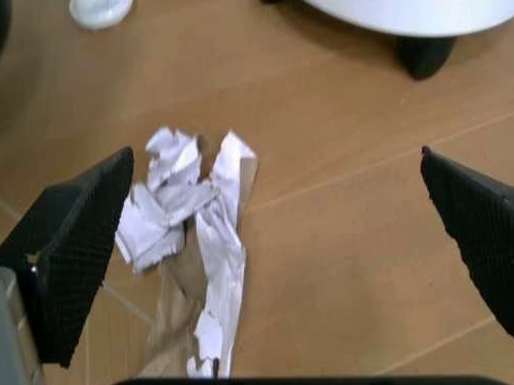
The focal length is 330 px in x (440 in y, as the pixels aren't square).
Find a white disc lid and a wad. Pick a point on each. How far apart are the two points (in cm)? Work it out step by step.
White disc lid: at (101, 0), depth ≈ 50.0 cm
Wad: at (187, 213), depth ≈ 29.6 cm
Difference across the image ≈ 26.8 cm
Depth difference = 50.0 - 29.6 = 20.4 cm
Straight-line distance = sqrt(difference across the image^2 + depth difference^2) = sqrt(26.8^2 + 20.4^2) = 33.7 cm
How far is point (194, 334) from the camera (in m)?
0.239
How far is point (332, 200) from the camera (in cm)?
35.2
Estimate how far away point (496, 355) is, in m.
0.279
